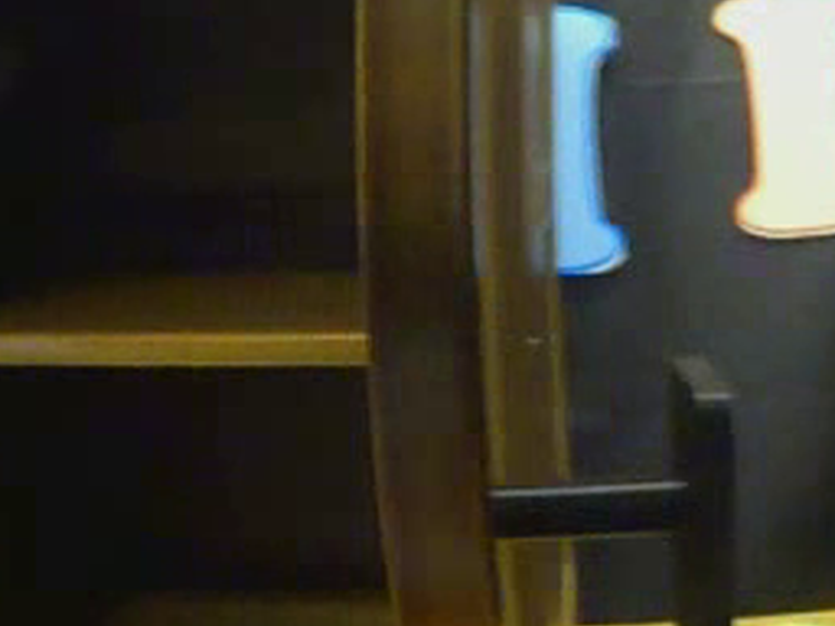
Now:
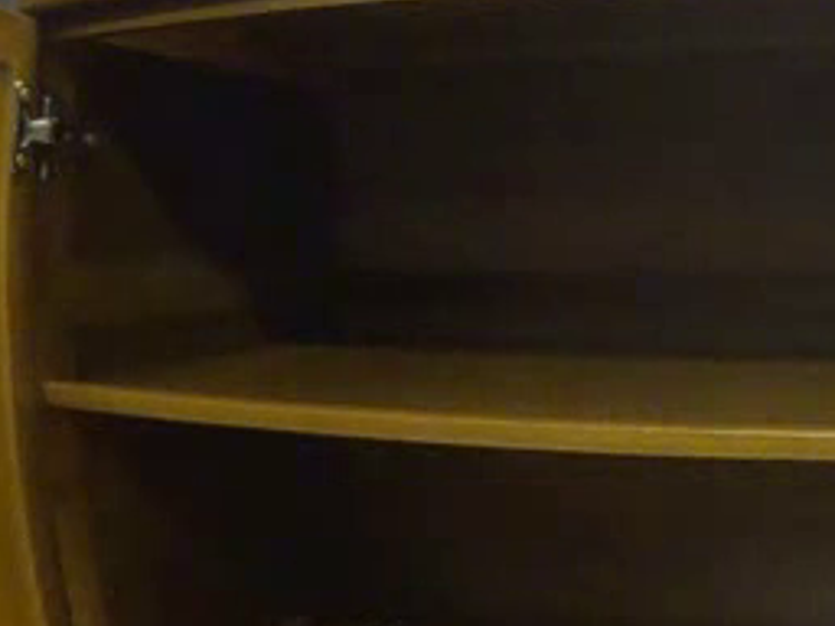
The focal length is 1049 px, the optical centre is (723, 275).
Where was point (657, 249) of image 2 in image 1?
[171, 169]
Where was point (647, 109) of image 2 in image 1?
[162, 27]
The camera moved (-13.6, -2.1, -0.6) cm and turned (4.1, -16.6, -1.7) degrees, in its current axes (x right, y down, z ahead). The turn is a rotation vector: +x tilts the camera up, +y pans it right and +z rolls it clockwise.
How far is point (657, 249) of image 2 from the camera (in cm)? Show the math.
Match in image 1: (171, 169)
Lens distortion: too large to triangulate
Depth by eye ≈ 78.6 cm
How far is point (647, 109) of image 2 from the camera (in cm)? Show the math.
Match in image 1: (162, 27)
Lens distortion: too large to triangulate
Depth by eye ≈ 78.1 cm
